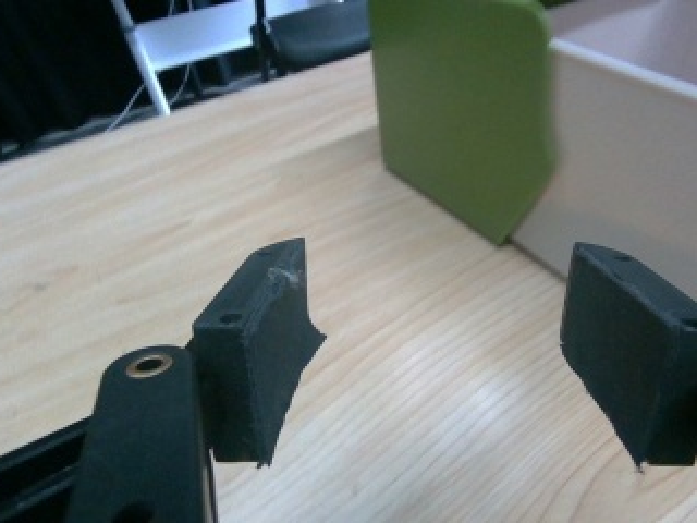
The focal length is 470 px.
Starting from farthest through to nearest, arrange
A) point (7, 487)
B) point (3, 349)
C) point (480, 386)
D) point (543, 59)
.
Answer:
1. point (3, 349)
2. point (480, 386)
3. point (543, 59)
4. point (7, 487)

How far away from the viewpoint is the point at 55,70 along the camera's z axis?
1.83 meters

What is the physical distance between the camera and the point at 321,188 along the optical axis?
0.34 meters

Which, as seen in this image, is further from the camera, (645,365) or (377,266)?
(377,266)

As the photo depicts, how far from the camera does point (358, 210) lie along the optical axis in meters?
0.31

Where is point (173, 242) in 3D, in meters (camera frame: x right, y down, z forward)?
(-0.111, -0.012, 0.314)

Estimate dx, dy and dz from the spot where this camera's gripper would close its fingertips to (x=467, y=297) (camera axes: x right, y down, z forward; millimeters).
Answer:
(41, 11, 129)

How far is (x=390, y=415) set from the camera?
0.20 metres

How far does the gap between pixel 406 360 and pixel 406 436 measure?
38 millimetres

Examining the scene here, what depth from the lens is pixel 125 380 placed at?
0.07 m

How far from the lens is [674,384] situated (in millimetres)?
68

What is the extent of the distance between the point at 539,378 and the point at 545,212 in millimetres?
81

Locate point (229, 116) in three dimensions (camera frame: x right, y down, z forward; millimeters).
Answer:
(-109, -135, 453)

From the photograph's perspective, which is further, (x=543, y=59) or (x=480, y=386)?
(x=480, y=386)

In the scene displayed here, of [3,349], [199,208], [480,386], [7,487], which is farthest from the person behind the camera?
[199,208]

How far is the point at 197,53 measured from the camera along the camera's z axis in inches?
62.85

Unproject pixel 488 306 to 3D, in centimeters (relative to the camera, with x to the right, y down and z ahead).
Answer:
(7.2, 2.3, 23.5)

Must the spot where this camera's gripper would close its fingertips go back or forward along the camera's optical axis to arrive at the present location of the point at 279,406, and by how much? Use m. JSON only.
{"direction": "back", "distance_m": 0.024}

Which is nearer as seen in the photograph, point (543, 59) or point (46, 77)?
point (543, 59)

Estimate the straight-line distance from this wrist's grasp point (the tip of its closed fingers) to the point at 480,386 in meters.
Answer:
0.11

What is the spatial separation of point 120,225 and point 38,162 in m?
0.15

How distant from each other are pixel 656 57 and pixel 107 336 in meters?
0.34

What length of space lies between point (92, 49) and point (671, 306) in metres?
2.19

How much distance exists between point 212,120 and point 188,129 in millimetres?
23

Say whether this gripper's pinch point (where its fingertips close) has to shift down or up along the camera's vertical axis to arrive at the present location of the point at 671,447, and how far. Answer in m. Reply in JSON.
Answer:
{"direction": "down", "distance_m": 0.023}

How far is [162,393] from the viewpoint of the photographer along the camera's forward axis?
0.07 meters

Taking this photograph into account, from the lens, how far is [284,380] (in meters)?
0.09
